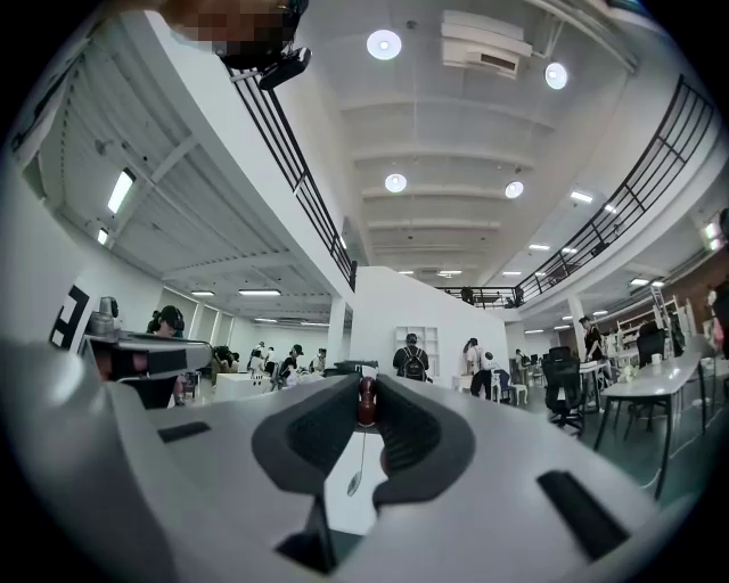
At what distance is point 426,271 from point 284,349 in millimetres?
8723

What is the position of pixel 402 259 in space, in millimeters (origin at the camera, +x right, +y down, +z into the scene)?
(2041, -1850, 9651)

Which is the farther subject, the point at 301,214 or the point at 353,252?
the point at 353,252

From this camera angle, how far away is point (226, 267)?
9.769 ft

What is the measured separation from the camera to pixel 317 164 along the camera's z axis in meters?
3.167

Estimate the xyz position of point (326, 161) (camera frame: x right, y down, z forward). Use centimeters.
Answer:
(-101.8, -326.6, 365.6)

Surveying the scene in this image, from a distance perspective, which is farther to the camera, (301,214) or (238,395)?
(238,395)

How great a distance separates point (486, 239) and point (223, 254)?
10.215 meters

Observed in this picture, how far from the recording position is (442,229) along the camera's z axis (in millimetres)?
7285

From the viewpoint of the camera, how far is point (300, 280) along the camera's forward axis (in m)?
3.827

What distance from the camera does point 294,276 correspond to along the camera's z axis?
11.909 ft

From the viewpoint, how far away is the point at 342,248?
14.995ft

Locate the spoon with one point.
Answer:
(368, 402)

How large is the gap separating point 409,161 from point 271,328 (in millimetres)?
8569

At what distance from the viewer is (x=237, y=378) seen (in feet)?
11.989

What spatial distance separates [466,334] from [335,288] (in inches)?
140.43

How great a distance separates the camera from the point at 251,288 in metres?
4.396

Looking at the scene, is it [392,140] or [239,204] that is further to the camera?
[392,140]
